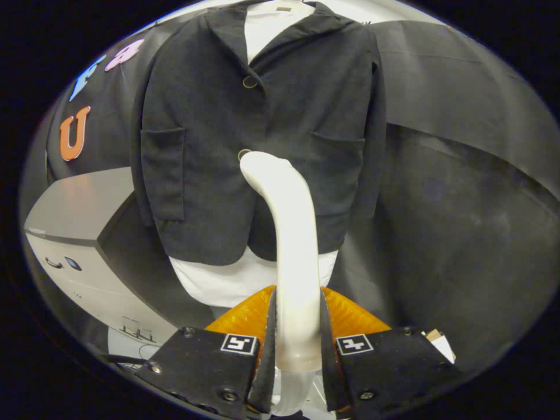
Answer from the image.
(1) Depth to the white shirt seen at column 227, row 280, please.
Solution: 327 mm or so.
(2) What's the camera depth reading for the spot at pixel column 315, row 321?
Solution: The spot at pixel column 315, row 321 sits about 95 mm away.
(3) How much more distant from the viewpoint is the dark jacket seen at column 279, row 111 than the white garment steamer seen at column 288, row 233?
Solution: Approximately 92 mm.
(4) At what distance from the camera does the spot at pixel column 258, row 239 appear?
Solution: Estimated at 299 mm.
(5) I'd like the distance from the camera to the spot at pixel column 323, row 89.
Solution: 212 mm or so.
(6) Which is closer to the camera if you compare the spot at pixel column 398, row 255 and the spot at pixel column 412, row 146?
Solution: The spot at pixel column 412, row 146 sits closer.
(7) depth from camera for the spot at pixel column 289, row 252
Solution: Its depth is about 123 mm.
